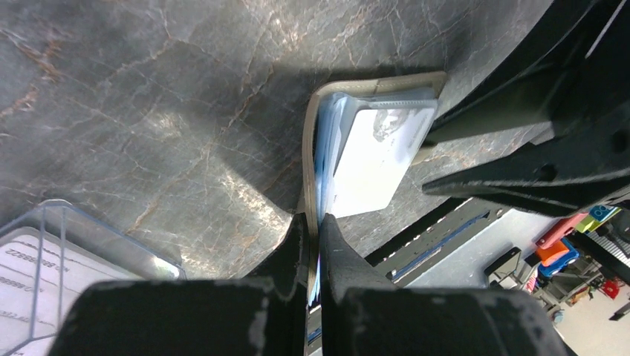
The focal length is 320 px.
The point at <377, 223> appears at a camera distance of 29.0 centimetres.
From the viewpoint of this photo, the point at <440, 247> is 40.3 centimetres away.
In the real scene, the point at <381, 197> and the point at <377, 223> are separated by 7.0 centimetres, point to point.
